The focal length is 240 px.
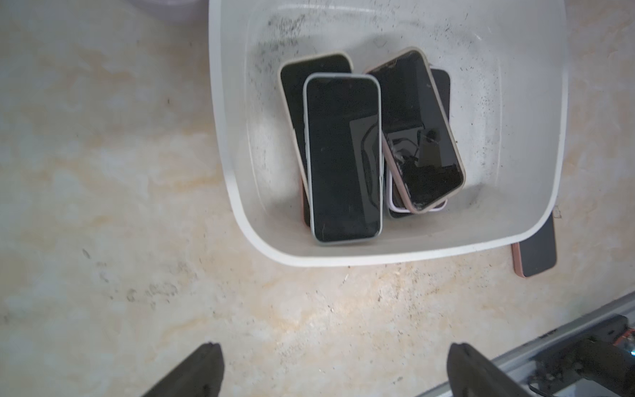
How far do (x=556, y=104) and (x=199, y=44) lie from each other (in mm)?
380

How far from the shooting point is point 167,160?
25.4 centimetres

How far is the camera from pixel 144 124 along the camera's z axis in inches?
9.83

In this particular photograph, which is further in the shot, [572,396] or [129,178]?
[572,396]

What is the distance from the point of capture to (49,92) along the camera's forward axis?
9.24 inches

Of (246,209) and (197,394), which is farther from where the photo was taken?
(246,209)

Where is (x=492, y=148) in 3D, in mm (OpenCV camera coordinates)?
(236, -62, 318)

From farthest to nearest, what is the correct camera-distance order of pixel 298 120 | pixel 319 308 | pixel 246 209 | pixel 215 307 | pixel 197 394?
pixel 319 308 > pixel 215 307 > pixel 298 120 > pixel 246 209 > pixel 197 394

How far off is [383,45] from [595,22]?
0.356m

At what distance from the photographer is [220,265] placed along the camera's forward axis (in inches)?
10.44

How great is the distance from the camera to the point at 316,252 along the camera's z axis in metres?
0.218

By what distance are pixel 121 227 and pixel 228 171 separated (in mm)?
146

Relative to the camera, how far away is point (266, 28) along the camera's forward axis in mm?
264

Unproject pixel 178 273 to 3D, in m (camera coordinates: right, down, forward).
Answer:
(-0.147, 0.075, 0.258)

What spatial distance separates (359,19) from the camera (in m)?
0.282

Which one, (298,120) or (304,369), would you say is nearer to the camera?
(298,120)

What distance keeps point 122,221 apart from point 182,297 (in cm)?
9.3

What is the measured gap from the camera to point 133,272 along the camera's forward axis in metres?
0.251

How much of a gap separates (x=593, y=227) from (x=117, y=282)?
666mm

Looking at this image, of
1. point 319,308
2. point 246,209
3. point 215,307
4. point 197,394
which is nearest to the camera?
point 197,394

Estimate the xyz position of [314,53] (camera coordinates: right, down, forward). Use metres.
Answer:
(-0.002, -0.149, 0.274)

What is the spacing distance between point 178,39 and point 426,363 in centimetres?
46.9

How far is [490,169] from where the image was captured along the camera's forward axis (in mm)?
320
